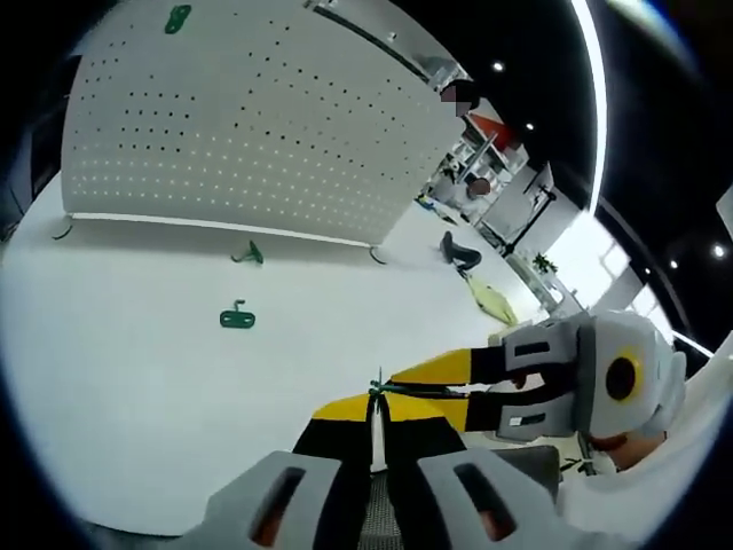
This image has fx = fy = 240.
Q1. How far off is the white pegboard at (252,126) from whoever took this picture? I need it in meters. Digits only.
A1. 0.258

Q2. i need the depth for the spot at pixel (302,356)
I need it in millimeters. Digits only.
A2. 283

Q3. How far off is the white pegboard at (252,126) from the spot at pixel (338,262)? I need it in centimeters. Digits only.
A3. 29.7

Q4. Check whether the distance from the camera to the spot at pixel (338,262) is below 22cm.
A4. no

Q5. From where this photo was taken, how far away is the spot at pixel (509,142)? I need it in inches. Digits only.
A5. 151.1

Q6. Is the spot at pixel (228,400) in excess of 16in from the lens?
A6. no

